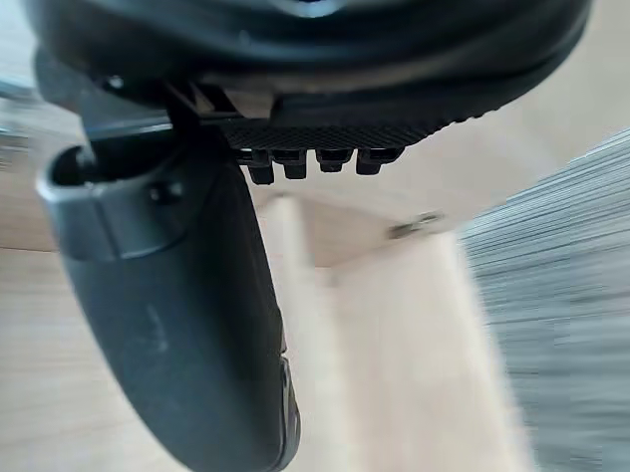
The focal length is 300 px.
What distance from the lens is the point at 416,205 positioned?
0.49 metres

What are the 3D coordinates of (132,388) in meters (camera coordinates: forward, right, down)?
(0.054, -0.033, 0.028)

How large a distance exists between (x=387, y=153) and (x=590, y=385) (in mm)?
630

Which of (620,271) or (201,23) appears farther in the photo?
(620,271)

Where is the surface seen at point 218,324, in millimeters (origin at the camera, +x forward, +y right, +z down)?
(53, -17, 15)

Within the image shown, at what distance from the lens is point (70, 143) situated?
24.7 cm

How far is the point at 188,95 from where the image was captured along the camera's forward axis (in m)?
0.05

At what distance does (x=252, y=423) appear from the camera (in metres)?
0.07

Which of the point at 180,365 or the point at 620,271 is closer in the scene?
the point at 180,365

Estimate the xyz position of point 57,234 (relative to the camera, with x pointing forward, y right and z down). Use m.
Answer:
(0.043, -0.037, 0.000)

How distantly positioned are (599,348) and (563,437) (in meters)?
0.17

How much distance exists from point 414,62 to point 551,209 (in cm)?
65.3

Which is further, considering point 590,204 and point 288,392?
point 590,204

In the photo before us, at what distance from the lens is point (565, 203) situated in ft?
1.74

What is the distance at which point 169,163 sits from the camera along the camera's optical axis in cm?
4.4

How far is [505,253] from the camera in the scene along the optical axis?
59.5 cm

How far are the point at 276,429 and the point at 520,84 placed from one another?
0.297 ft

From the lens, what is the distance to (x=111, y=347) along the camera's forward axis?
1.97 inches

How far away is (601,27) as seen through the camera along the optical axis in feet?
0.86

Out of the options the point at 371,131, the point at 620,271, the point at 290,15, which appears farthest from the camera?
the point at 620,271

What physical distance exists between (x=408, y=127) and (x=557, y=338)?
639mm

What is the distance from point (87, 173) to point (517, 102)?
0.40 m

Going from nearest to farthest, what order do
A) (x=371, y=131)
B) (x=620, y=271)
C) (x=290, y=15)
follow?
(x=290, y=15) < (x=371, y=131) < (x=620, y=271)
